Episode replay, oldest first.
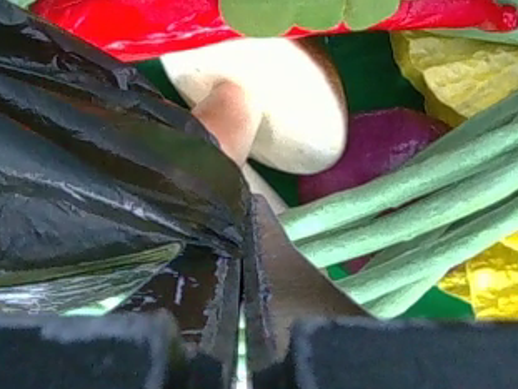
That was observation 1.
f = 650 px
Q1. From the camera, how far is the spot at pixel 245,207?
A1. around 12.3 cm

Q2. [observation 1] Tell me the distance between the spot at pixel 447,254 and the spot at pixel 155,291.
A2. around 13.2 cm

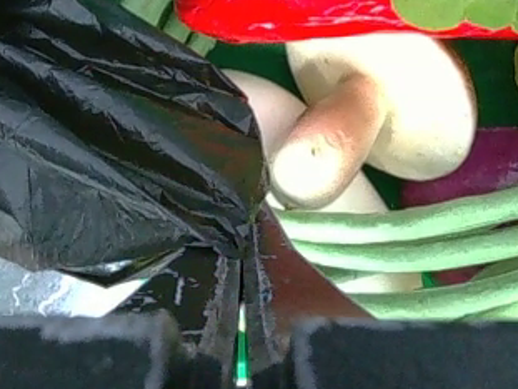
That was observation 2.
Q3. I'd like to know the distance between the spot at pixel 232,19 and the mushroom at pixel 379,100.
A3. around 5.9 cm

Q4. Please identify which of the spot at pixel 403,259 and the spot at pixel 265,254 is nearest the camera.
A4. the spot at pixel 265,254

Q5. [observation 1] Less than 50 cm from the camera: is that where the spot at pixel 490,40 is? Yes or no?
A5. yes

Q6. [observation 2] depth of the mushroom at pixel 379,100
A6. around 22.6 cm

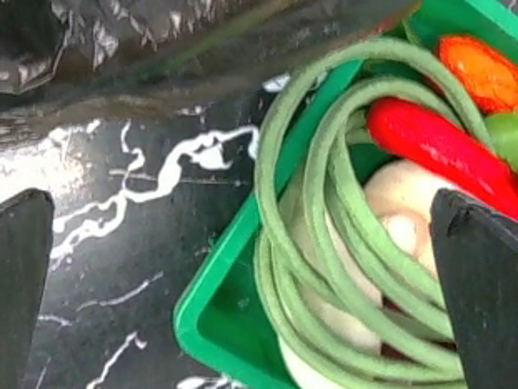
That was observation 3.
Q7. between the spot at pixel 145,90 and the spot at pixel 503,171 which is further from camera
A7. the spot at pixel 503,171

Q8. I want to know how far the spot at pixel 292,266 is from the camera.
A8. around 32.9 cm

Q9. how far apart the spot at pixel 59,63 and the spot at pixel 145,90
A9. around 2.8 cm

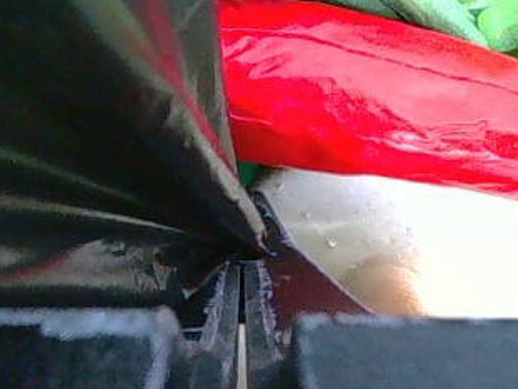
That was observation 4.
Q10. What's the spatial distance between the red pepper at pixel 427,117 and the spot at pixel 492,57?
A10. around 1.9 cm

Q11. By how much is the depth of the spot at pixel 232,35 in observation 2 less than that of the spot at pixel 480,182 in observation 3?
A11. 13.9 cm

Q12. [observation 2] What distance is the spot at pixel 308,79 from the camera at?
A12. around 25.5 cm

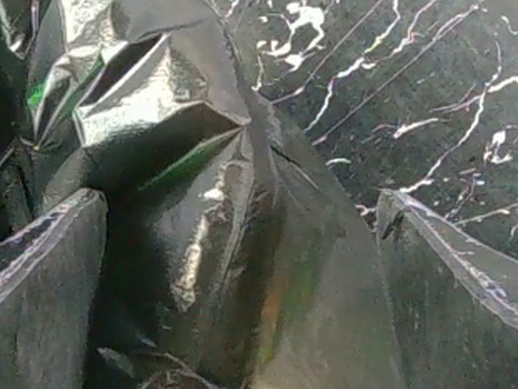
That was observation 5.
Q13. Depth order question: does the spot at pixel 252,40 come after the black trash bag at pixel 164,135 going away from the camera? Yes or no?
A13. yes

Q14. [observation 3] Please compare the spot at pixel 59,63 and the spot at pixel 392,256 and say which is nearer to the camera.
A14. the spot at pixel 59,63

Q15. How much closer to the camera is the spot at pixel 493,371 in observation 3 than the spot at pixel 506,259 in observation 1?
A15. 14.8 cm

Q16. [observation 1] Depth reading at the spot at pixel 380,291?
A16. around 20.9 cm

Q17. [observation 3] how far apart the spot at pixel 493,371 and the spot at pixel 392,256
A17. around 21.1 cm

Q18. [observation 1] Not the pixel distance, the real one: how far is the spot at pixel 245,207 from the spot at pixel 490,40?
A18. around 14.7 cm

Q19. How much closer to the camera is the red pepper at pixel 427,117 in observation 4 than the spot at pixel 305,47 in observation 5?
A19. 28.8 cm

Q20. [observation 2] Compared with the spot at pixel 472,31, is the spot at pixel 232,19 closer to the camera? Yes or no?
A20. no

